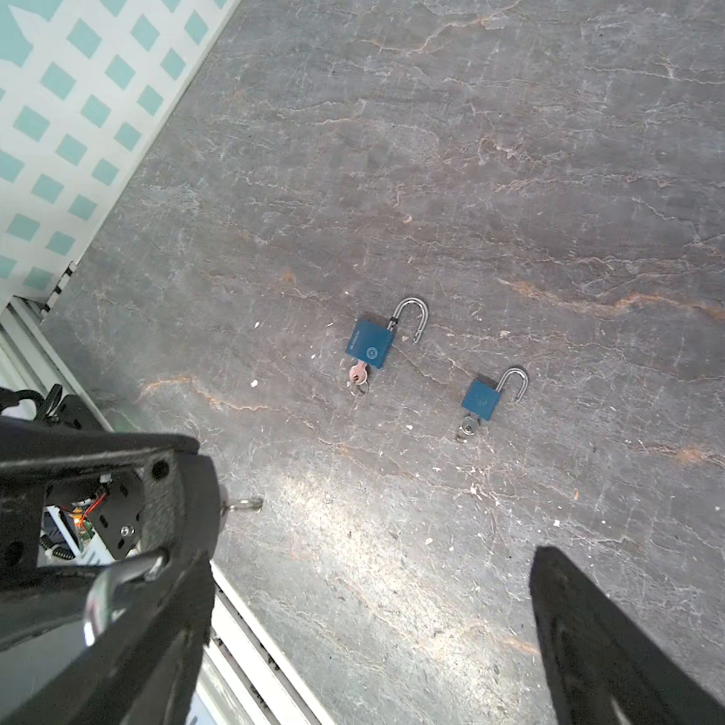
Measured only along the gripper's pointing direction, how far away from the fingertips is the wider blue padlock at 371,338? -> About 279 mm along the axis.
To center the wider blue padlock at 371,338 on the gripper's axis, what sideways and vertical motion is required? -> Move 3 mm to the right and 75 mm down.
